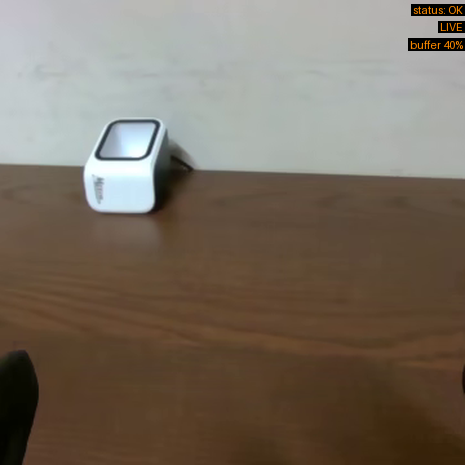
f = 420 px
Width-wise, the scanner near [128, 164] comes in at 107 mm.
